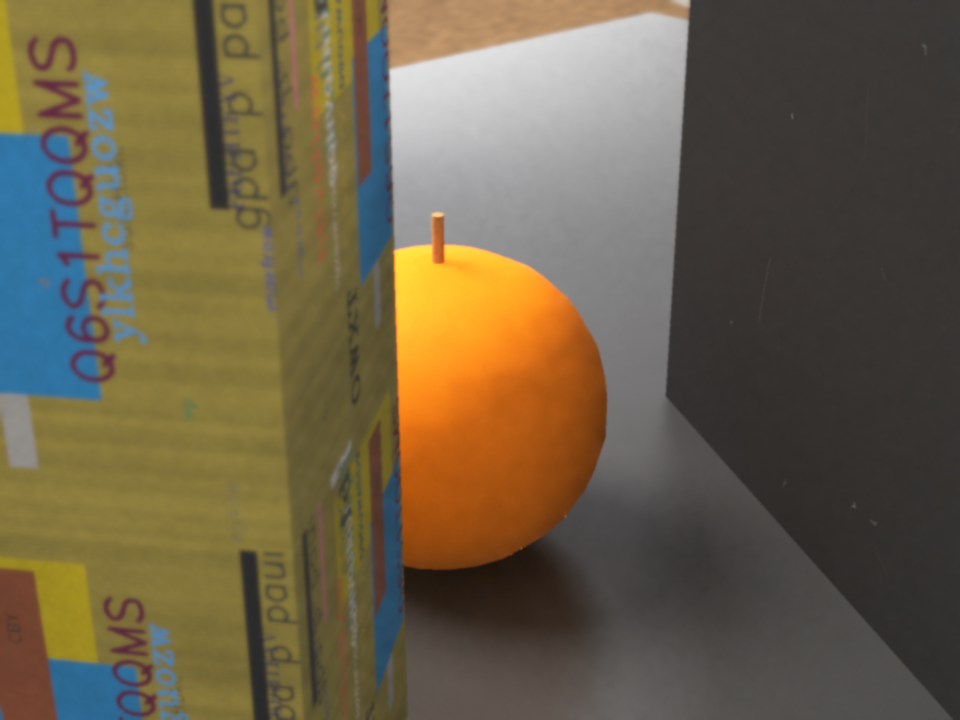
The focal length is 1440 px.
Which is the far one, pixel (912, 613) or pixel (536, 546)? Pixel (536, 546)
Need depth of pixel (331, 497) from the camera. 183 mm
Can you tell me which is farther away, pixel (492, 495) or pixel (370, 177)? Pixel (492, 495)
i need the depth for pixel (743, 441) 340 mm
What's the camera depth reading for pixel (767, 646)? 285 mm
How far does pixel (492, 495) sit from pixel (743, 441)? 86 mm
